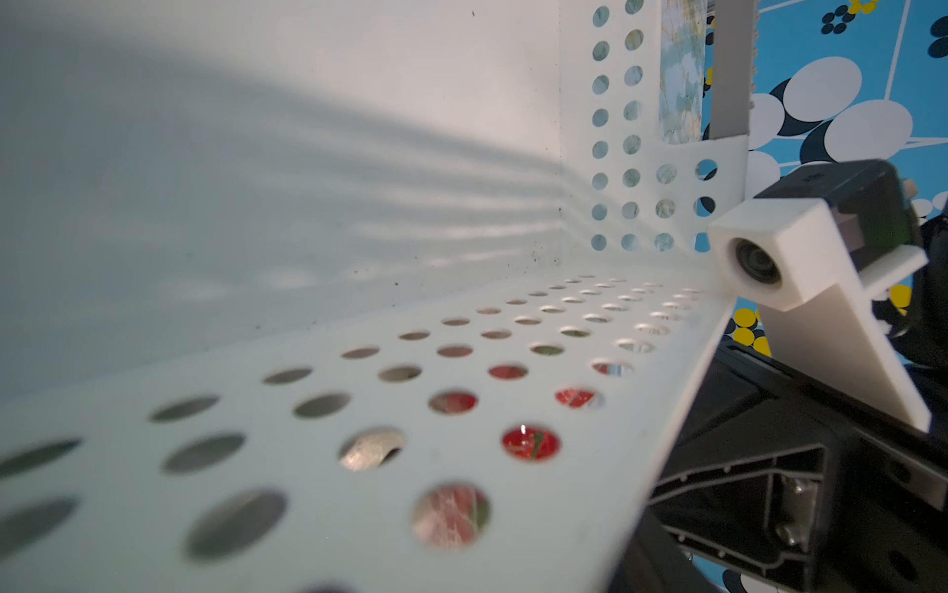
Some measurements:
The distance from the fingertips to the white perforated plastic basket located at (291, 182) is 9.7 centimetres.
